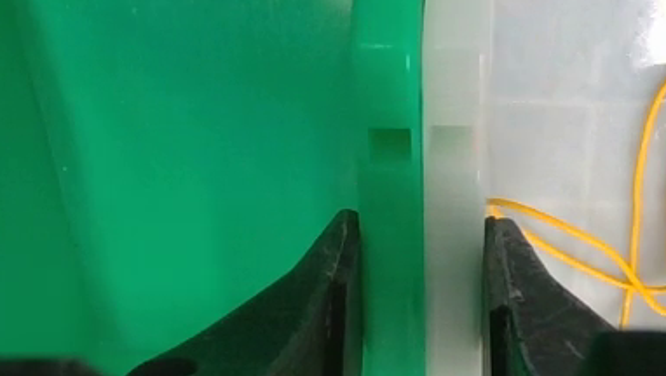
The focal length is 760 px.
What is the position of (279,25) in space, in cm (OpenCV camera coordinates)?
(-1.3, -4.1, 19.3)

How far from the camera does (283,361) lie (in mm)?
81

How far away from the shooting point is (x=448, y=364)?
14.0cm

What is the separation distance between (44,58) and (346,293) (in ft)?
0.42

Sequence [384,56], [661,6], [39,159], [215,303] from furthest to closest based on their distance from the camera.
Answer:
[215,303]
[39,159]
[661,6]
[384,56]

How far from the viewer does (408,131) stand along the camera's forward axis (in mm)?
118

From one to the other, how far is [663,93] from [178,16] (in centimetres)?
12.6

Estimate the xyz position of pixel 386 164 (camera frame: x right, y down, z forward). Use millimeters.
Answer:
(9, -4, 121)

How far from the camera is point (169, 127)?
0.701ft

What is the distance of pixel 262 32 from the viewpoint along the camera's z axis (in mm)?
195

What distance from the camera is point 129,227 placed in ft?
0.76

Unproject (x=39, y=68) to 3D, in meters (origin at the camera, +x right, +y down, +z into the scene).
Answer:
(-0.074, -0.031, 0.208)

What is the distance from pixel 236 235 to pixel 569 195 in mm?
97

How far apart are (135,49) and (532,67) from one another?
10.2cm

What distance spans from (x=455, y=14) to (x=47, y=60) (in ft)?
0.43

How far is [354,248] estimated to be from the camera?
5.04 inches

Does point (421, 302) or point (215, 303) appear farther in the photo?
point (215, 303)

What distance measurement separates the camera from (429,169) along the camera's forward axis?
0.12 m

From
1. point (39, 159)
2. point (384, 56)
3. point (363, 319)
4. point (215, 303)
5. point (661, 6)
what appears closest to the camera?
point (384, 56)

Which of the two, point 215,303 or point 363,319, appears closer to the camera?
point 363,319

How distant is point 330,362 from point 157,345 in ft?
0.53

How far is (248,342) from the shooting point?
8.7 cm
